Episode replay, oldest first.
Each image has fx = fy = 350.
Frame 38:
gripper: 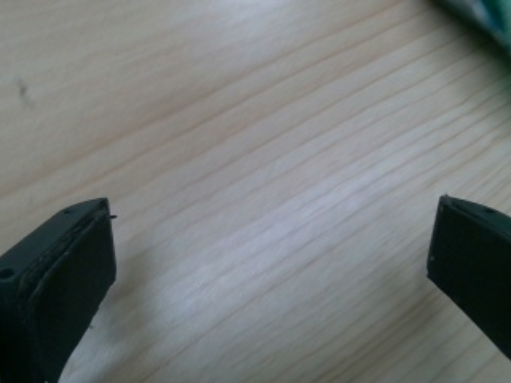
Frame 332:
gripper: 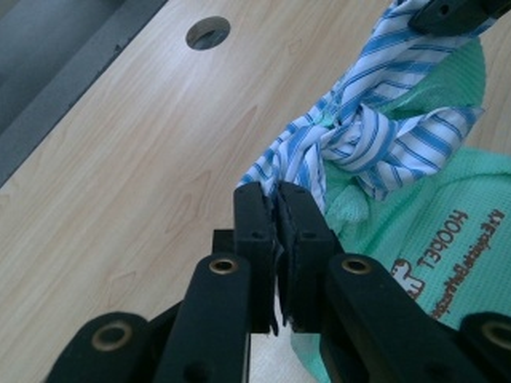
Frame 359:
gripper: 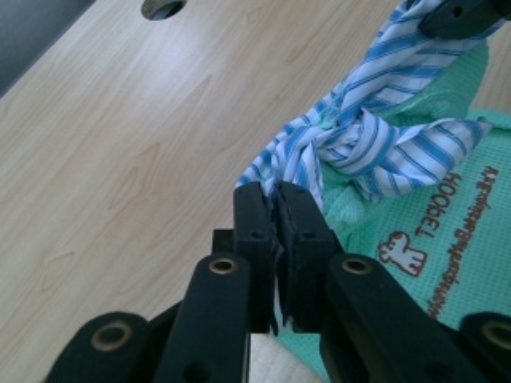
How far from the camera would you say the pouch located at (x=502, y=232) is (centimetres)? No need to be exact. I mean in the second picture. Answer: about 22 cm
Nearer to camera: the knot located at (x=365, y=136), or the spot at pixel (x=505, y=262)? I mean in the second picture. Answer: the knot located at (x=365, y=136)
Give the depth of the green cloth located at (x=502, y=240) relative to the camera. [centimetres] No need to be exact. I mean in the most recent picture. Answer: about 19 cm
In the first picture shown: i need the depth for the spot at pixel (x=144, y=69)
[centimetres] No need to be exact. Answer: about 14 cm
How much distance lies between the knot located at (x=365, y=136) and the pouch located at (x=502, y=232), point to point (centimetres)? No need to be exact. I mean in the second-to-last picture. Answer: about 15 cm
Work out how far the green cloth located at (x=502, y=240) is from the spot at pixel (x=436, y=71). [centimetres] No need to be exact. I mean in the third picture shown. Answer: about 11 cm
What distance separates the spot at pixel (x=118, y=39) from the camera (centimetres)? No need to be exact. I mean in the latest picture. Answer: about 32 cm
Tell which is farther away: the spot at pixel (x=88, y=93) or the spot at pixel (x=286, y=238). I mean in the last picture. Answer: the spot at pixel (x=88, y=93)
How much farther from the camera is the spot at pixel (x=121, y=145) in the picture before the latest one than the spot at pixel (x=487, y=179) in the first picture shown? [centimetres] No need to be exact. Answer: 19 cm
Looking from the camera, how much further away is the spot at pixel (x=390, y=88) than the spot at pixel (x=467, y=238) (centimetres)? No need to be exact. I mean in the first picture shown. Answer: about 6 cm
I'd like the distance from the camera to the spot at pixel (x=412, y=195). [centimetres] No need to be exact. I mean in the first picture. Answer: about 12 cm
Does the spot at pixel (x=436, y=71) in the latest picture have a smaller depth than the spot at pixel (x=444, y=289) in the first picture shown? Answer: nope
